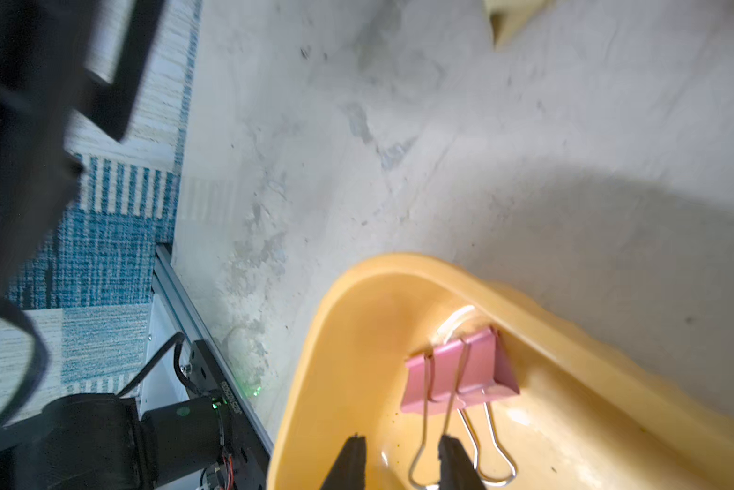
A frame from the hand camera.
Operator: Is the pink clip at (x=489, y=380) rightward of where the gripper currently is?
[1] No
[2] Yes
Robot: 2
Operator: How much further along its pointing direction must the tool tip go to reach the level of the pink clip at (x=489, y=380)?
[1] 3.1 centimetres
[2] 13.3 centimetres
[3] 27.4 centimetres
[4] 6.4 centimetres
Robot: 1
